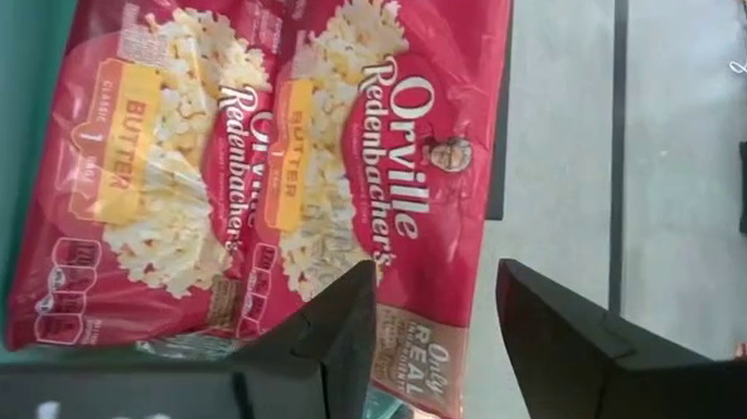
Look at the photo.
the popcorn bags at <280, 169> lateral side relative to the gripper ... left
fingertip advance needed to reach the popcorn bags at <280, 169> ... 6.2 cm
